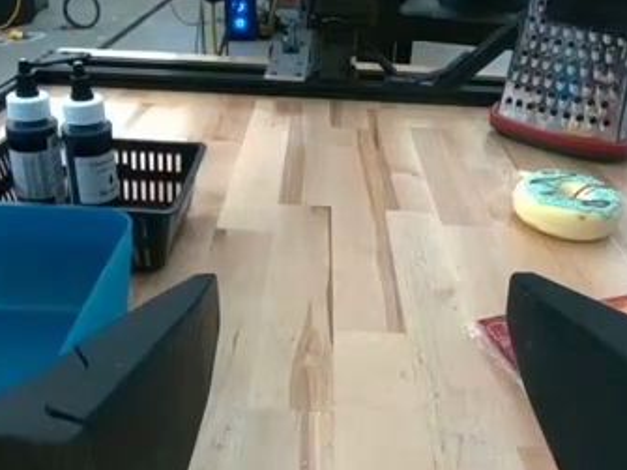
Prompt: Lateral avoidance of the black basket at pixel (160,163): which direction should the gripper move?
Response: right

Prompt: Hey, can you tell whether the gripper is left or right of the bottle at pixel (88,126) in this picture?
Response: right

